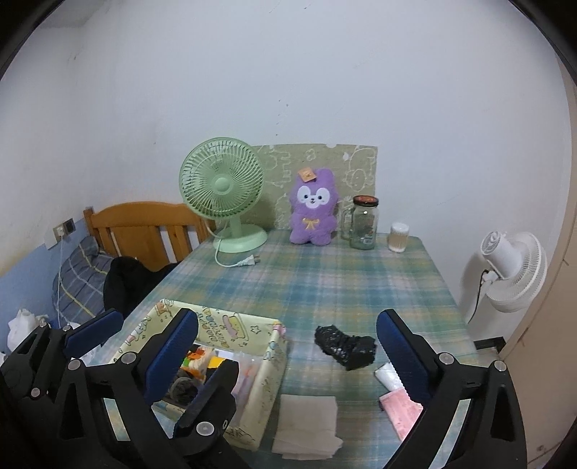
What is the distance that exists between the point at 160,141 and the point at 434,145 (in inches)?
37.23

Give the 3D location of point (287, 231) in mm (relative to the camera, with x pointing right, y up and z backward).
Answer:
(4, 58, -738)

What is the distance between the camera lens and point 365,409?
0.23 metres

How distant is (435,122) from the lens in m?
0.48

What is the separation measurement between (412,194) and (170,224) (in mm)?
897

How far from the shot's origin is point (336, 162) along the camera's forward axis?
2.025 feet

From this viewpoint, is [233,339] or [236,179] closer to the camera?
[233,339]

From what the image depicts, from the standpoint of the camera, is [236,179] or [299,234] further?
[299,234]

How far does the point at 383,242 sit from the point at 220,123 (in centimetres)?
63.9

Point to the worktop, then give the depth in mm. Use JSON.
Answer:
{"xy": [325, 281], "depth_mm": 488}

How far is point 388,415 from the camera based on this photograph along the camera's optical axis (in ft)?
0.68

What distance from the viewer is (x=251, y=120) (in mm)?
598

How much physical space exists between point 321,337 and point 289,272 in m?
0.23

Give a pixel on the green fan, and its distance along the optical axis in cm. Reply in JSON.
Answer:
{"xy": [224, 195], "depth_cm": 50.9}

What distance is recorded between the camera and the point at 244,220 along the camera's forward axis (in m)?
0.77

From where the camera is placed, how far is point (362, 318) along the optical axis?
14.97 inches

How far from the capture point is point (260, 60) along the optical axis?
0.49 meters

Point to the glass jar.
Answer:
[364,224]

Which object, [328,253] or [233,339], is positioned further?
[328,253]

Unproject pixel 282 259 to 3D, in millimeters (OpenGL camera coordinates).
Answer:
(-12, -29, -583)
